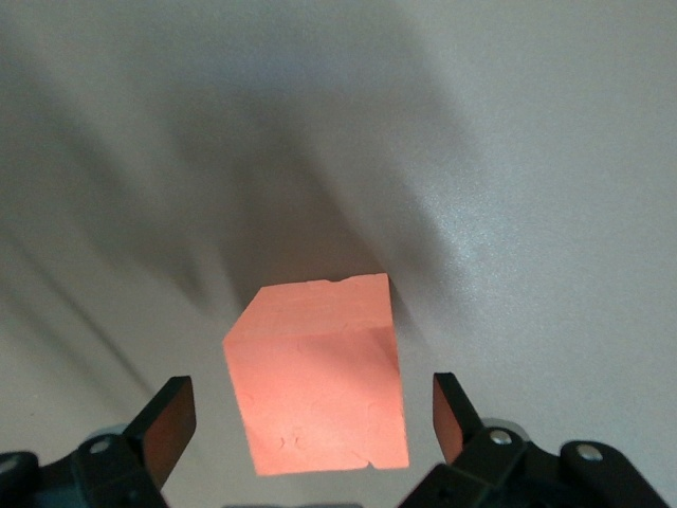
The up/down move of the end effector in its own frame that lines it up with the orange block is 3 cm up.
